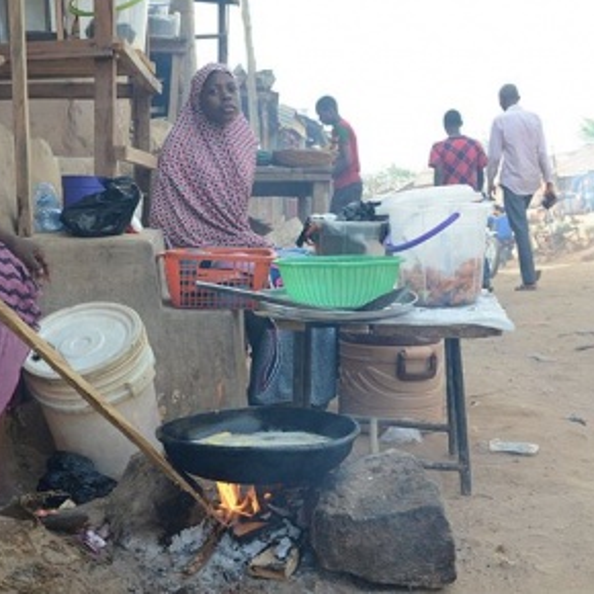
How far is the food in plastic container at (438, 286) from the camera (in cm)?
340.8
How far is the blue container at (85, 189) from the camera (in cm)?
446.3
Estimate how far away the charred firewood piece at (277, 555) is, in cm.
253.3
